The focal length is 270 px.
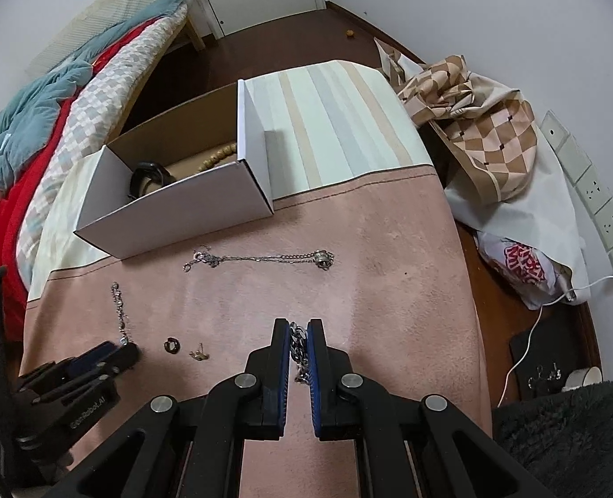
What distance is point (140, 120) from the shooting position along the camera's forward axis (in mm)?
1233

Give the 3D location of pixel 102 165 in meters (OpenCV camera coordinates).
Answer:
(-0.221, -0.094, 0.225)

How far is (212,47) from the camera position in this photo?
155.8cm

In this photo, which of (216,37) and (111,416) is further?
(216,37)

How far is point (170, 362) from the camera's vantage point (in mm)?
189

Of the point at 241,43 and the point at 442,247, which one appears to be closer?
the point at 442,247

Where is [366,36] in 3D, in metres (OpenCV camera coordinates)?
(0.363, -1.242, 1.210)

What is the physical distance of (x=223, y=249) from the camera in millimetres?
223

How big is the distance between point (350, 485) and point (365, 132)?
29.9 cm

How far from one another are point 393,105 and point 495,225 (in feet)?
1.42

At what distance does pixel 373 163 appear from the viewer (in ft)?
0.76

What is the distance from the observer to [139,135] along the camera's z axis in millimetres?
238

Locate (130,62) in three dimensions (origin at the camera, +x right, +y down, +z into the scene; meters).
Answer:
(-0.621, -0.682, 0.651)

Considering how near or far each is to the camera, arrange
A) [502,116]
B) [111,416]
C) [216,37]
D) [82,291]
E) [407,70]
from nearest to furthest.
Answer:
1. [111,416]
2. [82,291]
3. [502,116]
4. [407,70]
5. [216,37]

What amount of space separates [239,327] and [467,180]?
0.60 meters

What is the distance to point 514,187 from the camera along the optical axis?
0.44 meters

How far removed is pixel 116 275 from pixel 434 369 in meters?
0.30

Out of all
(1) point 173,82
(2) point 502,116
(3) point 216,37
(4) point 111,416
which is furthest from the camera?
(3) point 216,37

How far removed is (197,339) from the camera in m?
0.19

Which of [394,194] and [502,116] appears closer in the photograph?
[394,194]

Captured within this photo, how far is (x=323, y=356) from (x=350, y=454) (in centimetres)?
11.5

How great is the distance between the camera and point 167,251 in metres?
0.23

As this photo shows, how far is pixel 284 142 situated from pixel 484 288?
0.59 m
